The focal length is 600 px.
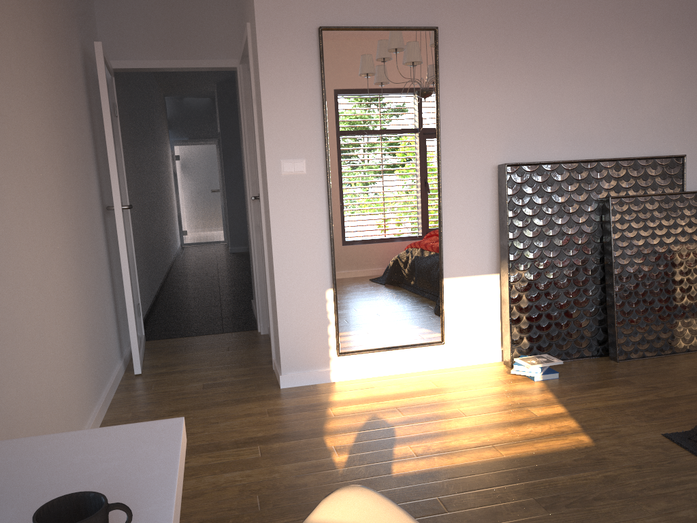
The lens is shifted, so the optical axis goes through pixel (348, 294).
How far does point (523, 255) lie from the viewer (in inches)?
144

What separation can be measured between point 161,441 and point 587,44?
358 centimetres

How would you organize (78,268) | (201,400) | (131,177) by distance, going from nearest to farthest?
(78,268) < (201,400) < (131,177)

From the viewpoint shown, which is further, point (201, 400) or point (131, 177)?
point (131, 177)

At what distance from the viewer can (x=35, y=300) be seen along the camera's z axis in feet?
7.56

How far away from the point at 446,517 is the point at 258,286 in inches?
118

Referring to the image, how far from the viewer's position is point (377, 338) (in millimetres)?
3650

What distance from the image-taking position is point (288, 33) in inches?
128

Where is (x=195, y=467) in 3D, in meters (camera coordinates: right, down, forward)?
(-0.67, 0.75, 2.62)

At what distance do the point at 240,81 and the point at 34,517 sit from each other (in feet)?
14.1

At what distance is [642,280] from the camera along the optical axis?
3.75 meters

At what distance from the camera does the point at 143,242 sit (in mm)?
5995

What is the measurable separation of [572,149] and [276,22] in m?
1.93

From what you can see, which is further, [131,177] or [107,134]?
[131,177]

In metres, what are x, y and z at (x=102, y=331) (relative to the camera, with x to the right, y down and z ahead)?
(-1.44, 0.21, 3.52)

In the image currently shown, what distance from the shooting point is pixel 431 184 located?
3.56m

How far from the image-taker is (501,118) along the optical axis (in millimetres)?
3599

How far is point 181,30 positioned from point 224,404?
2836 mm

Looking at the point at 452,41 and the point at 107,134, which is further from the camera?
the point at 107,134

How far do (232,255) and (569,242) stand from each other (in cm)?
746

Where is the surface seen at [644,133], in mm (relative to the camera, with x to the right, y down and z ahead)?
(1877, -1025, 3826)

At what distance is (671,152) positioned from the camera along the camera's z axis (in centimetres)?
389

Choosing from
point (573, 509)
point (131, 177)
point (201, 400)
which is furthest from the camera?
point (131, 177)
